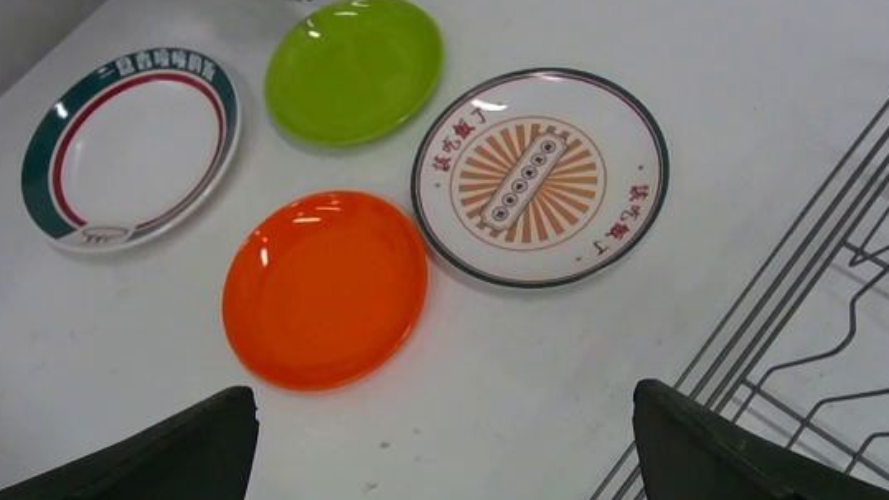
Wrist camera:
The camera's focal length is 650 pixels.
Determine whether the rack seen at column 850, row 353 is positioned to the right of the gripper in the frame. Yep.
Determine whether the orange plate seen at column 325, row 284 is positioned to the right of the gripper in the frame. Nope.
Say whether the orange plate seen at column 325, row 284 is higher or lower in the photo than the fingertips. Higher.
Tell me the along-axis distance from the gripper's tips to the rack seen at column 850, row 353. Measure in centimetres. 14.7 centimetres.
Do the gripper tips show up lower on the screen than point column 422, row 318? Yep.
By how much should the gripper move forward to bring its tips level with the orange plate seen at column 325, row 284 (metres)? 0.234 metres.
